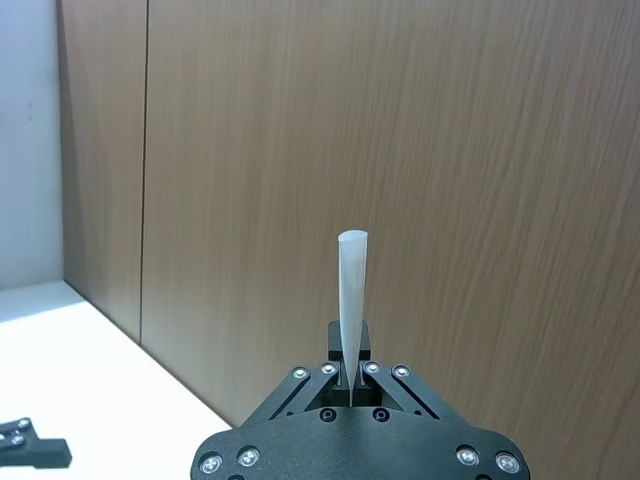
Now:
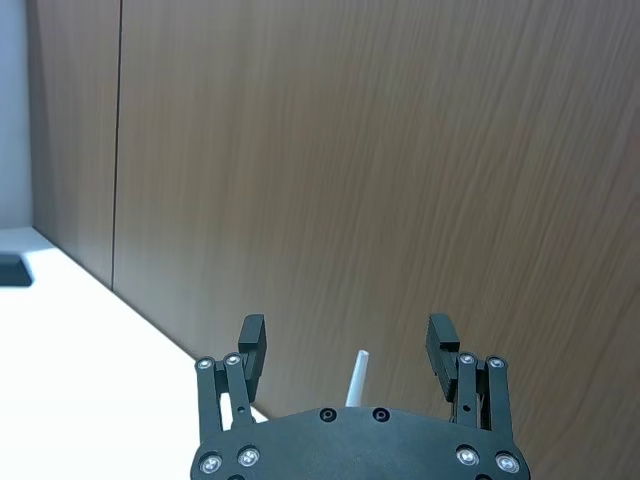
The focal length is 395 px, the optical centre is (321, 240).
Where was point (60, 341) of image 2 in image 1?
[94, 400]
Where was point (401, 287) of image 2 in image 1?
[414, 357]
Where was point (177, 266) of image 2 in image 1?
[201, 324]
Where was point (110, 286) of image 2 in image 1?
[138, 340]
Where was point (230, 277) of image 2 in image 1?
[252, 338]
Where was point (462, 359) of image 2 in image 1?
on the gripper
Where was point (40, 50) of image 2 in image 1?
[70, 120]
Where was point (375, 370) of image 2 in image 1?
hidden
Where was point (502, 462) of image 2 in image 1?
on the gripper
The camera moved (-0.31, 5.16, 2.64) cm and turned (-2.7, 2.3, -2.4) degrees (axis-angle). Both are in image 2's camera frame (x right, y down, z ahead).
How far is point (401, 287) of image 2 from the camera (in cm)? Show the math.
In image 1: (414, 357)
Lens distortion: small
With the camera's turn undone = (414, 357) rotated by (2.7, -2.3, 2.4) degrees = (392, 340)
Parallax in y = 340 - 287 = 53 px
Pixels from centre = 340 - 240 = 100 px
Depth = (focal length * move down - pixels from centre * move ahead) / parallax = (395 * 5.16 - 100 * 2.64) / 53 = (2038.2 - 264) / 53 = 1774.2 / 53 = 33.5 cm
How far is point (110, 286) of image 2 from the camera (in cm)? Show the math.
In image 1: (138, 340)
Lens distortion: small
With the camera's turn undone = (138, 340) rotated by (2.7, -2.3, 2.4) degrees = (117, 314)
Parallax in y = 314 - 286 = 28 px
Pixels from centre = 314 - 240 = 74 px
Depth = (focal length * move down - pixels from centre * move ahead) / parallax = (395 * 5.16 - 74 * 2.64) / 28 = (2038.2 - 195.36) / 28 = 1842.84 / 28 = 65.8 cm
